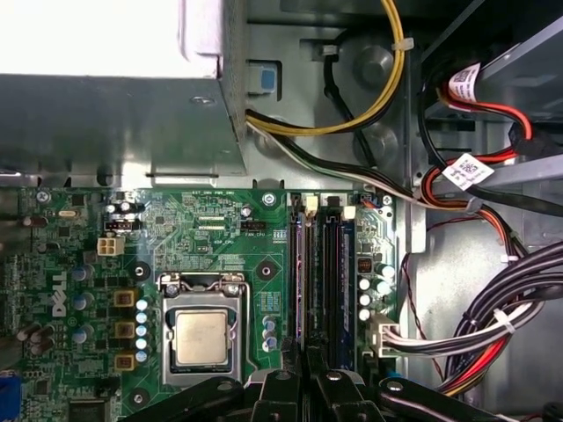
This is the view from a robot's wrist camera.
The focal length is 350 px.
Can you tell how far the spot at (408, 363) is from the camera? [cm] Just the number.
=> 22.4
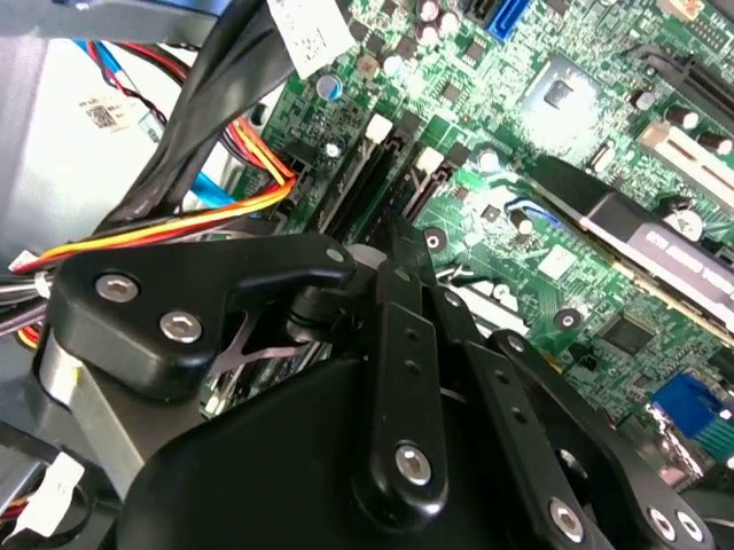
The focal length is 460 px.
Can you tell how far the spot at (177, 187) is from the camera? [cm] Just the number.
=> 13.3
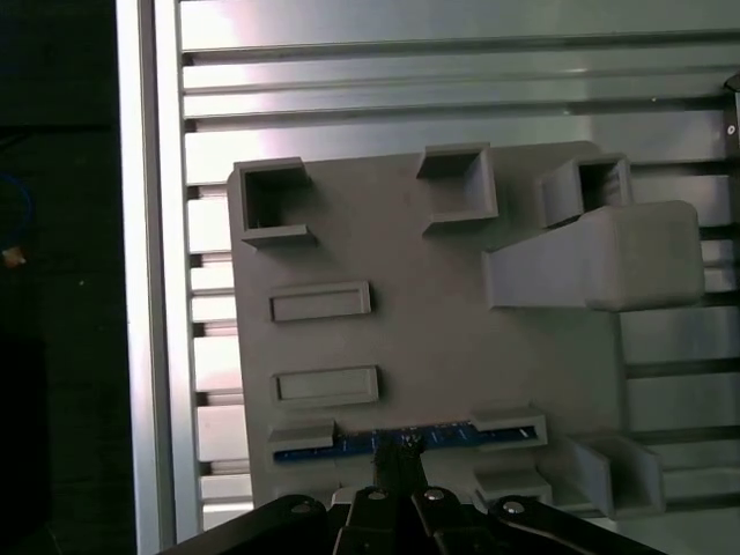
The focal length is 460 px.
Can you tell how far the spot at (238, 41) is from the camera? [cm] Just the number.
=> 27.0
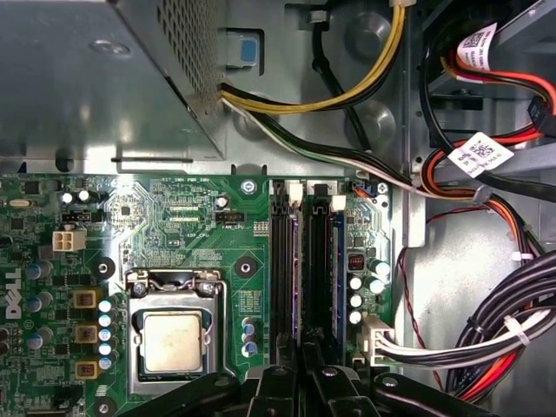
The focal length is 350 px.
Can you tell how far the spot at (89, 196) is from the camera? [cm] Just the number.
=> 17.2
